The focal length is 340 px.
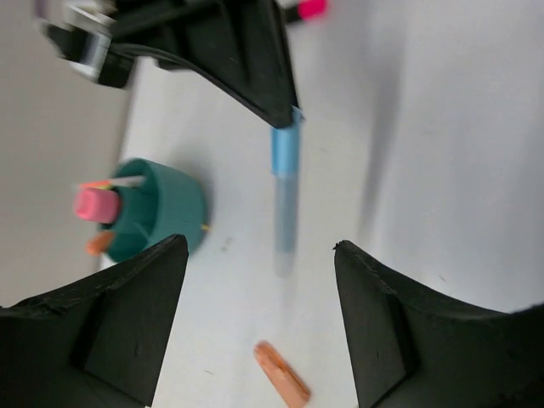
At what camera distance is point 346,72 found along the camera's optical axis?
0.409 meters

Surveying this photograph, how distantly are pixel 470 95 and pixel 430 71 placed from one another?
0.051 metres

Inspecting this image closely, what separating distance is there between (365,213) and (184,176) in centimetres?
26.0

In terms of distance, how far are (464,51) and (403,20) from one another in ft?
0.271

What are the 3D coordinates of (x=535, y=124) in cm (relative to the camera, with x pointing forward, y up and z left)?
(29.4, 7.3, -23.5)

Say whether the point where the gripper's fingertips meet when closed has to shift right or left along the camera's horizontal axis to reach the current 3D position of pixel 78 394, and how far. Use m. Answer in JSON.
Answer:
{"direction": "left", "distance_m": 0.037}

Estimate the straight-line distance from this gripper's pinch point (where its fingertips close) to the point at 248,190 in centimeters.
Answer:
32.2

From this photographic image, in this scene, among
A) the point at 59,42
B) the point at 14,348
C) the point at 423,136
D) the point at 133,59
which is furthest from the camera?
the point at 423,136

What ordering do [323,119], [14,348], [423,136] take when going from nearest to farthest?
[14,348] < [423,136] < [323,119]

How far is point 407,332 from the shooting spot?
68 millimetres

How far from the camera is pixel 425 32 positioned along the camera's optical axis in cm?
36.2

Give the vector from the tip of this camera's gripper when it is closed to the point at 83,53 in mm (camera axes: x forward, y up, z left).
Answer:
(83, 125, 126)

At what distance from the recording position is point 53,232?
0.575m

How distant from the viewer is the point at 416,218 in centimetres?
33.8

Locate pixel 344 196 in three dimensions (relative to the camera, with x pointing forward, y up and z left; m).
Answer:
(0.386, 0.012, -0.084)

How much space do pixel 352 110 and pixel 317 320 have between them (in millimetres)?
248

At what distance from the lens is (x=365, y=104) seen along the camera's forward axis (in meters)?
0.389

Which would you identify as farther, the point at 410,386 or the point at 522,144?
the point at 522,144

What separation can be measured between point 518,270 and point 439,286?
6.4cm

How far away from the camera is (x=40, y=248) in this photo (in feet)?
1.837

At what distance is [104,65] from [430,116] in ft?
1.003

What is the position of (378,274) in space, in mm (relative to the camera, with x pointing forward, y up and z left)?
(99, -20, -32)

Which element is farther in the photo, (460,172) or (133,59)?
(460,172)

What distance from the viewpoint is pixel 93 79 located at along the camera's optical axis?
24.3cm

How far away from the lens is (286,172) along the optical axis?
0.719ft

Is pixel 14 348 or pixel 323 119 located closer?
pixel 14 348

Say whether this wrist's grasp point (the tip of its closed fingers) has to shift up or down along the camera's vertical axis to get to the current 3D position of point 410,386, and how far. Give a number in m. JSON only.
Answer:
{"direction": "down", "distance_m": 0.021}
